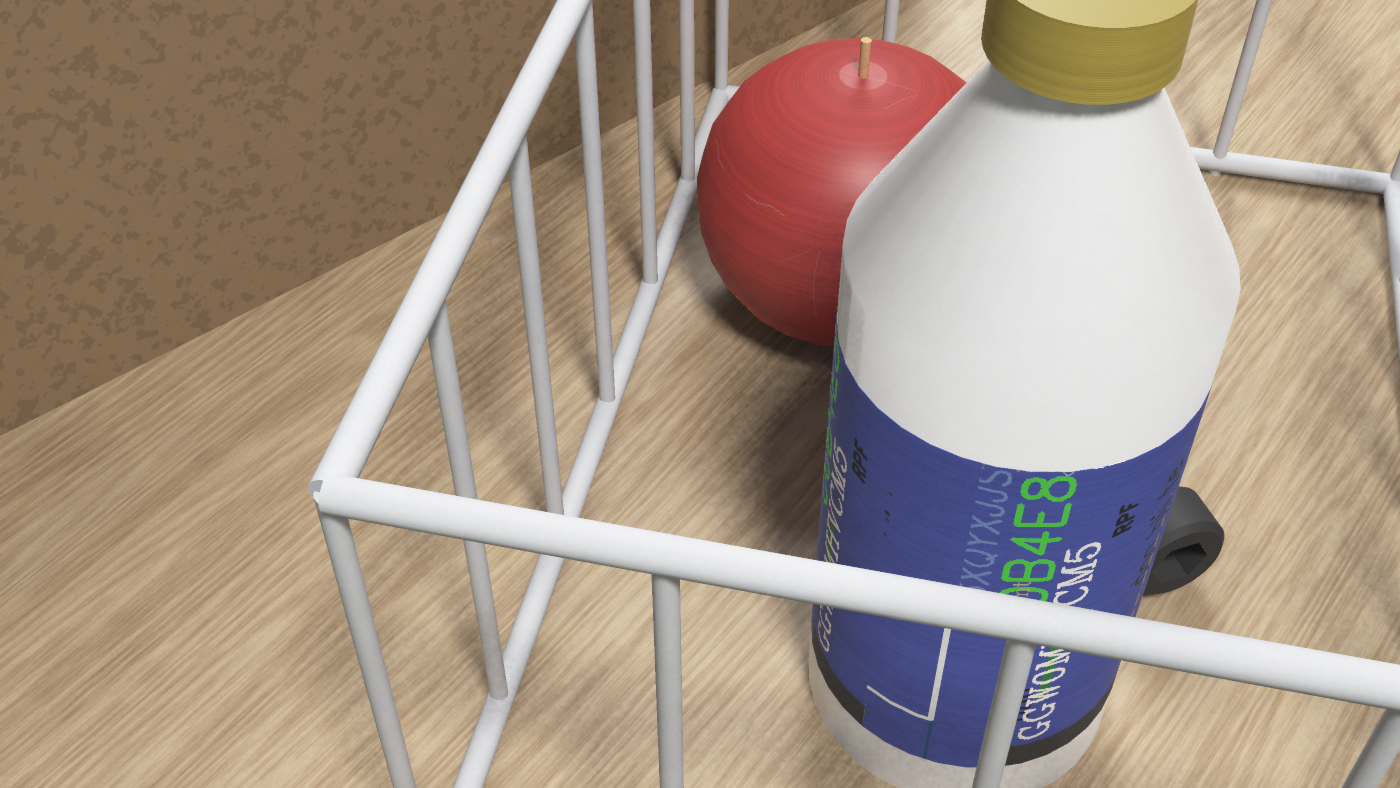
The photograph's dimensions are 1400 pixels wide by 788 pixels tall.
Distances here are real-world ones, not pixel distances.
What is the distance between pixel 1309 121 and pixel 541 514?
362 mm

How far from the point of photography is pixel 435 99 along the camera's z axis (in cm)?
44.8

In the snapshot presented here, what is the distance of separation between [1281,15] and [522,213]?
34.1 cm

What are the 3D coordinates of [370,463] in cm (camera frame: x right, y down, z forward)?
(-8.3, 1.8, 40.9)

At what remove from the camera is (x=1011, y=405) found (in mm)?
255

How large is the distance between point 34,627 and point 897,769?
20.0 centimetres

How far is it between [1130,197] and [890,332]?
43 mm

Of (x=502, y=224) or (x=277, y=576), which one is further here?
(x=502, y=224)

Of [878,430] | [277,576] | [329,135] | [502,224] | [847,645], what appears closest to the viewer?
[878,430]

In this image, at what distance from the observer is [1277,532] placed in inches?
15.50

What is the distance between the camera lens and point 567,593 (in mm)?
382

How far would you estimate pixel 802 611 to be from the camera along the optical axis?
378mm

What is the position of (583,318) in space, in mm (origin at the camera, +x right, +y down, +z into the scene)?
(-32, -21, 445)

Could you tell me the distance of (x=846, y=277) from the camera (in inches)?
10.74

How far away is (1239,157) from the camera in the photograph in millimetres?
482

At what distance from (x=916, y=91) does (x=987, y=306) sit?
155 millimetres

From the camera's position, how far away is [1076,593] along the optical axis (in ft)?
0.957

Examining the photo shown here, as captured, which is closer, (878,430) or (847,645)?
(878,430)

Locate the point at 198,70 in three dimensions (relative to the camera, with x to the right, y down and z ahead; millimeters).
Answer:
(-121, -78, 393)

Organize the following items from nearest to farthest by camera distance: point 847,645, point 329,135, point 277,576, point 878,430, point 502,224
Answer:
point 878,430, point 847,645, point 277,576, point 329,135, point 502,224

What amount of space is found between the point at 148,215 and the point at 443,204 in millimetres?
92

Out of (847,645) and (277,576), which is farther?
(277,576)

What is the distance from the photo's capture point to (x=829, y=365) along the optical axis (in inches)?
17.04
